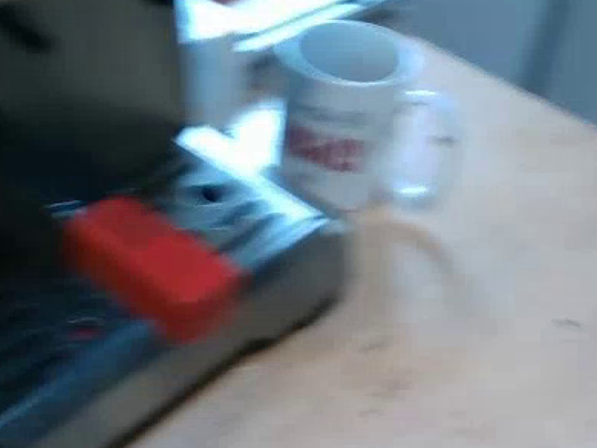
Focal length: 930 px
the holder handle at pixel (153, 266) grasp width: 2.7 cm.
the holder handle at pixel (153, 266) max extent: 5.1 cm.
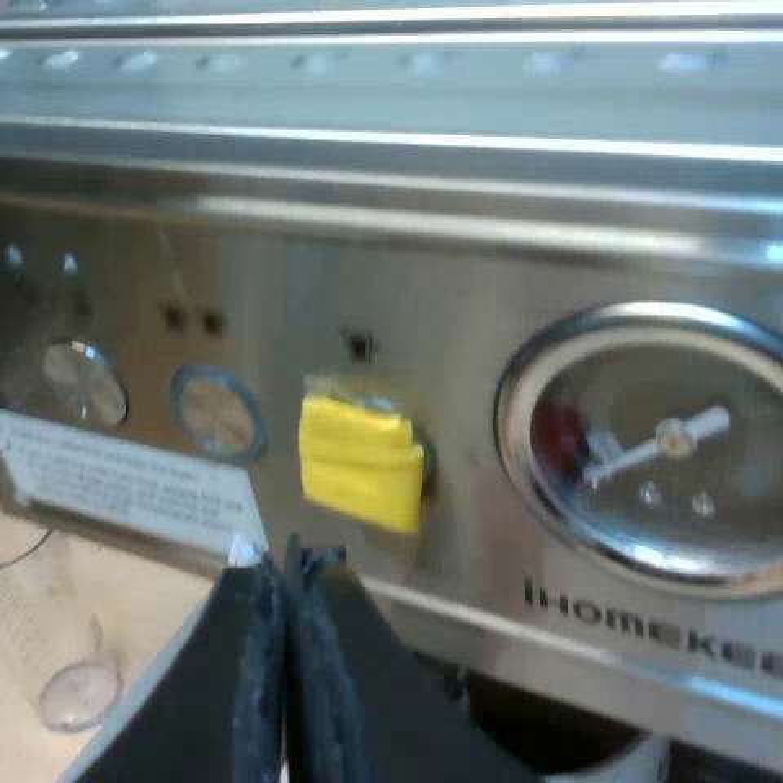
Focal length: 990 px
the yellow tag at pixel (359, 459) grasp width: 2.1 cm.
